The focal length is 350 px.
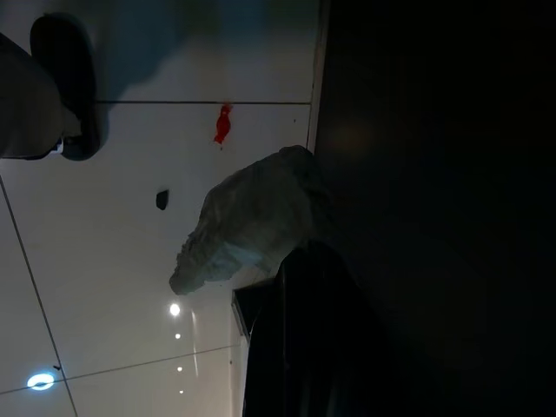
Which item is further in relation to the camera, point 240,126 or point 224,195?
point 240,126

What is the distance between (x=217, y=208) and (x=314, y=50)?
53.5 centimetres

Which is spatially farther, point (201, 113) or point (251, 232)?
point (201, 113)

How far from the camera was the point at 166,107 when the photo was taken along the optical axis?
563 mm

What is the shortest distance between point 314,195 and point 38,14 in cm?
54.4

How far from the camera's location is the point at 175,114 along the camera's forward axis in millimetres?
571

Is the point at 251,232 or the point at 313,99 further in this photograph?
the point at 313,99

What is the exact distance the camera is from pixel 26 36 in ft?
1.549

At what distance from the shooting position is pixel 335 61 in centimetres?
56.9

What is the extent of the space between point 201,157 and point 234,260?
19.66 inches

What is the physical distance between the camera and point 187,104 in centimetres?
57.1

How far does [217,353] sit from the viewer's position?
0.832m

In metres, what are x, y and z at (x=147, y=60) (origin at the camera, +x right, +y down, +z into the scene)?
(-0.197, -0.219, 0.531)

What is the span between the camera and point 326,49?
23.44 inches

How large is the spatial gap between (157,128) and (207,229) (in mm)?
480

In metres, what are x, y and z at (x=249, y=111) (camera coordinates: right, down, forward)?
(-0.048, -0.160, 0.604)

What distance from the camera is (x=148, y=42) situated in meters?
0.522

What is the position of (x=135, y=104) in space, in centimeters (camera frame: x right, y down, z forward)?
(-22.2, -15.7, 54.8)

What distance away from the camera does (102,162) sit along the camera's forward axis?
0.569m

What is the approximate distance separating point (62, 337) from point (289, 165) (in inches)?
29.81

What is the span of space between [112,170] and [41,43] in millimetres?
198
